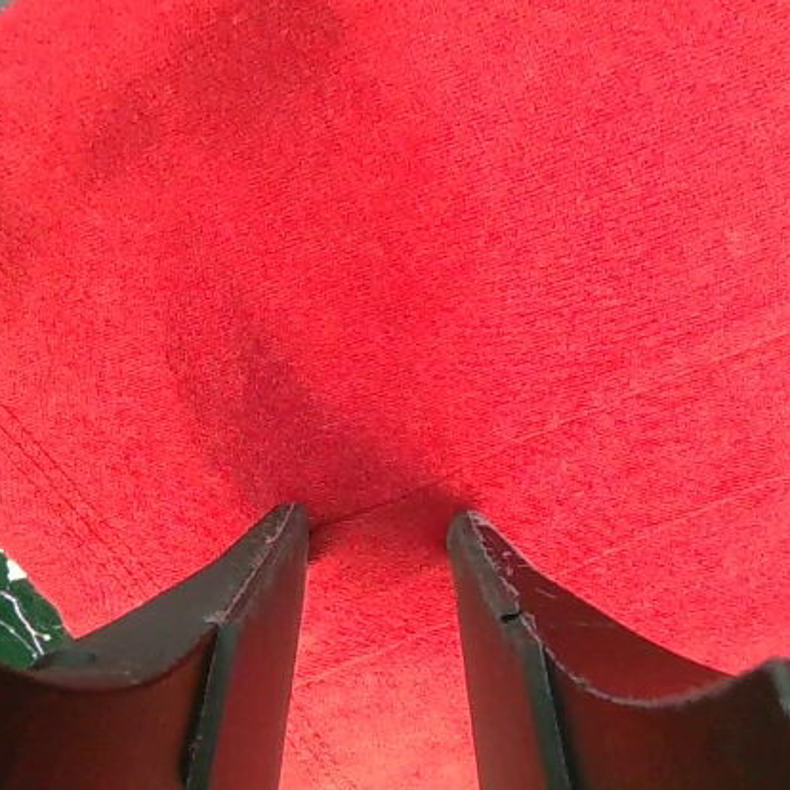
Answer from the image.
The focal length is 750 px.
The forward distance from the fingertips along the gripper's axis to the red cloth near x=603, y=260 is 2.3 centimeters.
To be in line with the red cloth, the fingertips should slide 3.8 centimeters to the right.
